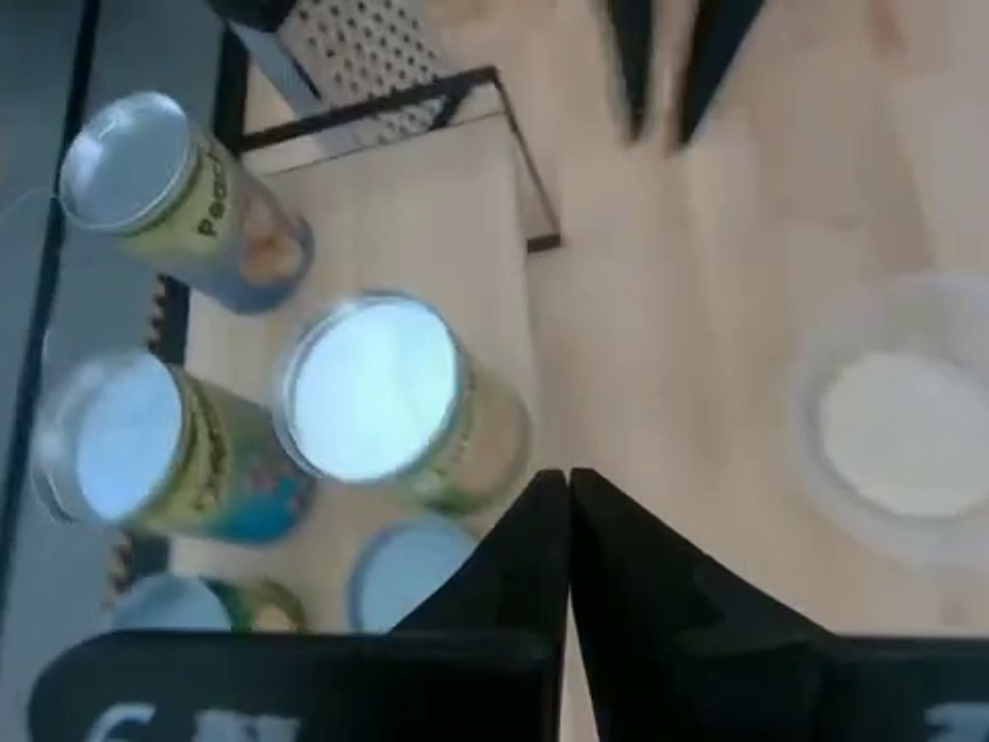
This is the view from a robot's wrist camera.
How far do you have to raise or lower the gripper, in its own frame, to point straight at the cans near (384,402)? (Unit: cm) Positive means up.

-2.5

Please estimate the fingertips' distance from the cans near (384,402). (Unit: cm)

11.6

